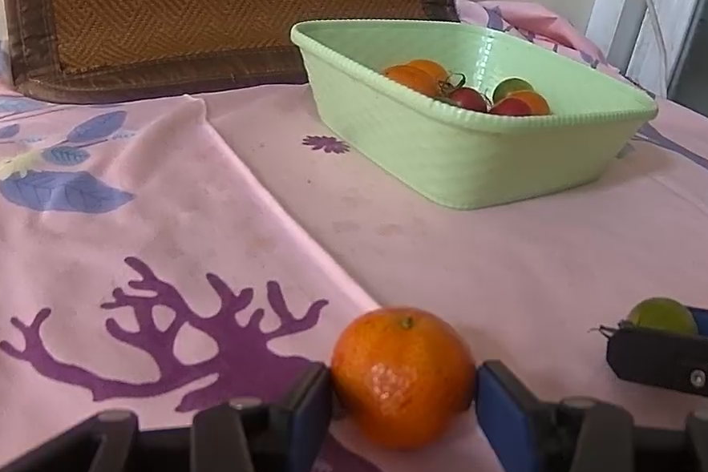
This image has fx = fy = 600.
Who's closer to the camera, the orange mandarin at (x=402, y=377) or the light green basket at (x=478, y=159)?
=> The orange mandarin, it seems.
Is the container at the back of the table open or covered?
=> It is open at the top, with no lid on it.
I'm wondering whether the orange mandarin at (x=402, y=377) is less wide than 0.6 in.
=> no
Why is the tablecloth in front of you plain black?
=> It isn't plain black; the tablecloth is pink with purple and blue printed patterns.
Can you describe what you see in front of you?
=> A round orange fruit sits between dark gripper fingers, above a pink cloth printed with branches and leaves. Further back is a pale green container holding orange, red and green fruit, with a brown woven item behind it. At the right edge, a small green round fruit is beside another dark gripper part.
